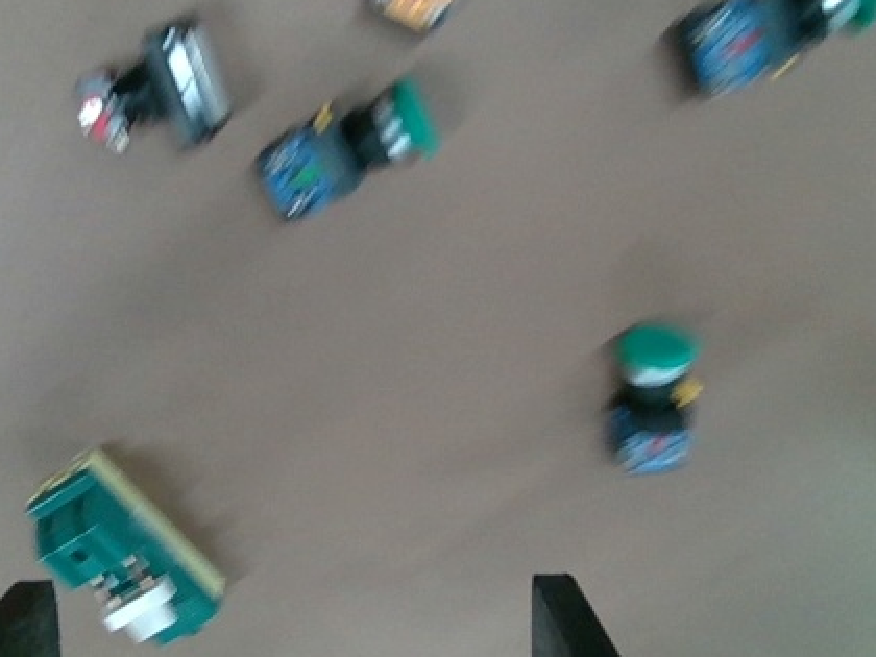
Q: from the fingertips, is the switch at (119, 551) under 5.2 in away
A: no
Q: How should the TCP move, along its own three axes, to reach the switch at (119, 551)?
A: 4.3 in left, 4.1 in down and 9.9 in forward
